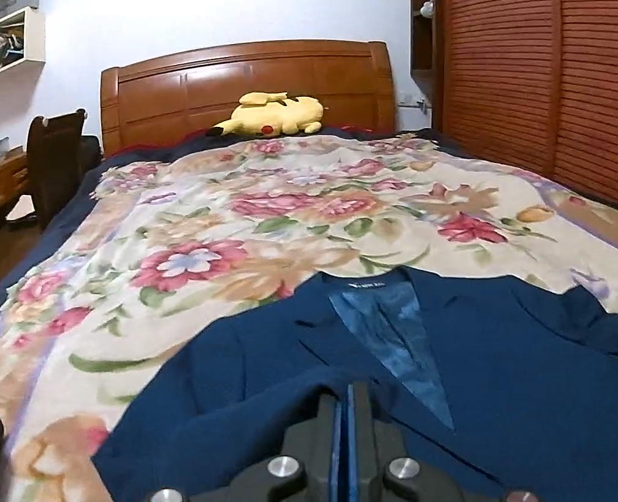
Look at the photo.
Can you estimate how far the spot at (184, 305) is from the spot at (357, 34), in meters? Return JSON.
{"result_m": 1.838}
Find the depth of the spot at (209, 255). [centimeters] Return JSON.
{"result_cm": 66.4}
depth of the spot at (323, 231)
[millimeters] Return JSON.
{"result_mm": 729}
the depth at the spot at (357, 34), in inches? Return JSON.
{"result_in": 70.6}
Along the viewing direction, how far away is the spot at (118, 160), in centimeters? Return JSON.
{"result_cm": 144.4}
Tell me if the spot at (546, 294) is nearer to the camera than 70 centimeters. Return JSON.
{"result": true}
